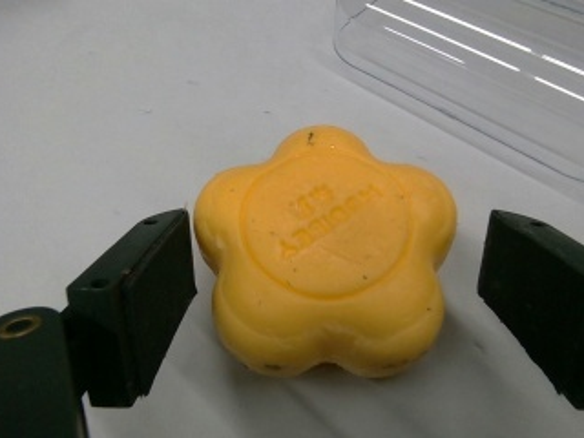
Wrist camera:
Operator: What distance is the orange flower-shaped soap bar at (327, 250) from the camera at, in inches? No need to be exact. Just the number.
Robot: 3
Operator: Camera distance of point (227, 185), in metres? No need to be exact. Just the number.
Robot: 0.10
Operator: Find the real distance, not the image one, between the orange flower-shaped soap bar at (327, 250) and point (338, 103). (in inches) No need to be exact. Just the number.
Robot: 4
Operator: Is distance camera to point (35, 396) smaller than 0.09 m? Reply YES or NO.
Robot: YES
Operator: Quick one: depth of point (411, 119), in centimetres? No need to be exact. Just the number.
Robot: 15
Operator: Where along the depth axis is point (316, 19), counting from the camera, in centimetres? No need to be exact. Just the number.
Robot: 18
